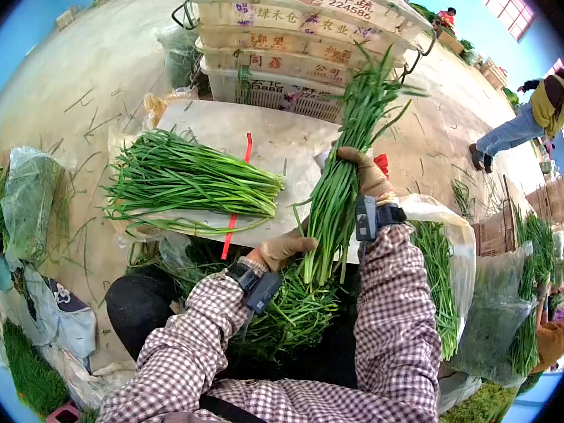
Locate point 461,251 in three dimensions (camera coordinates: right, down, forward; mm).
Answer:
(643, 137, 566)

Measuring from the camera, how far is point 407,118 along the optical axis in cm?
120.0

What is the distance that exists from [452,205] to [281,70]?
1.281m

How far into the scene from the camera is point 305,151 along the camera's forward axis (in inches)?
23.18

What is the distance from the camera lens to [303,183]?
0.555m

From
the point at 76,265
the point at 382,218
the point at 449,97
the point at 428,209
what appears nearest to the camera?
the point at 382,218

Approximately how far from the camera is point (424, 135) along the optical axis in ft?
3.976

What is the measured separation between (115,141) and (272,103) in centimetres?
62.5

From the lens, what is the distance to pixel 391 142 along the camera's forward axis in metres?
1.081

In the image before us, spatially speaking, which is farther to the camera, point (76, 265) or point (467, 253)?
point (76, 265)

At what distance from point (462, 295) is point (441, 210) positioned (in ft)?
1.159

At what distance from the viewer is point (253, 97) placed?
73.9cm

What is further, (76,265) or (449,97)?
(449,97)

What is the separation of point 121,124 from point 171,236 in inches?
32.76

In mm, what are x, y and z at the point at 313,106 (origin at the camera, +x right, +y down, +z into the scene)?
(123, -407, 765)

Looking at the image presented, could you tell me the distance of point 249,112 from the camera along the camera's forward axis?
607 millimetres

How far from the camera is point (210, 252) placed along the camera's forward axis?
1.965 feet

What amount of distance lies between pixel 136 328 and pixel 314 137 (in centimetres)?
65.3

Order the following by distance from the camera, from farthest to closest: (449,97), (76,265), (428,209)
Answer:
(449,97), (76,265), (428,209)

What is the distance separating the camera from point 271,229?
50.9 cm

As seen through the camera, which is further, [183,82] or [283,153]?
[183,82]

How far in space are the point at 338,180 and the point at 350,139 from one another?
8.5cm

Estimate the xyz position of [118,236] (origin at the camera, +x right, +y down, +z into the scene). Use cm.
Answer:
(-69.3, 10.4, 72.2)
